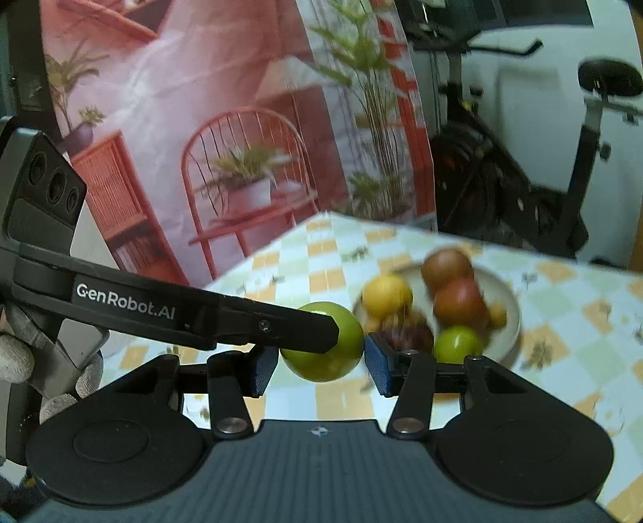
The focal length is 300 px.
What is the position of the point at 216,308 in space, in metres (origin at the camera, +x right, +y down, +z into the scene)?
(-0.028, 0.012, 0.079)

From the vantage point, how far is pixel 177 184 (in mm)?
822

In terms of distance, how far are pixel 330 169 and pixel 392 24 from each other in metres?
0.619

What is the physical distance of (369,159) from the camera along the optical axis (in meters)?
1.013

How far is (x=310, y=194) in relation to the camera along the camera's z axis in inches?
39.22

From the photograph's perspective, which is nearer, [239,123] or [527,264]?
[527,264]

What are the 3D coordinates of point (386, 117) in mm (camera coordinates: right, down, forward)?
(237, -530, 961)

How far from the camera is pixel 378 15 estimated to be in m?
0.775

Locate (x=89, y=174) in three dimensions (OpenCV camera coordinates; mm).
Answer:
(-706, -281, 689)

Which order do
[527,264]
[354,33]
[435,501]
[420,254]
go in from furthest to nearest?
[354,33]
[420,254]
[527,264]
[435,501]

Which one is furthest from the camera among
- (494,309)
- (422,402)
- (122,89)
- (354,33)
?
(354,33)

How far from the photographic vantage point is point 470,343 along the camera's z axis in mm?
236

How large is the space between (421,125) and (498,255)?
0.813 meters

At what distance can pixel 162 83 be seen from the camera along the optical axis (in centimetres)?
67.1

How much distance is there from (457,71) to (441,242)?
83.7cm

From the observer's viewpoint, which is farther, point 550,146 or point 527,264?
point 550,146

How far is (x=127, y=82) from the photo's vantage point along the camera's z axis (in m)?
0.626

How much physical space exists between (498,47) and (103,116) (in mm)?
1394

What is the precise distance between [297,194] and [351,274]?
59.5 cm

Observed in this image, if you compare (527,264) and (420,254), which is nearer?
(527,264)

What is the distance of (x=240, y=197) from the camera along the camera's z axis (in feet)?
3.004

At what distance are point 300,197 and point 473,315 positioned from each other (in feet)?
2.662

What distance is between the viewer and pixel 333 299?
0.412 metres
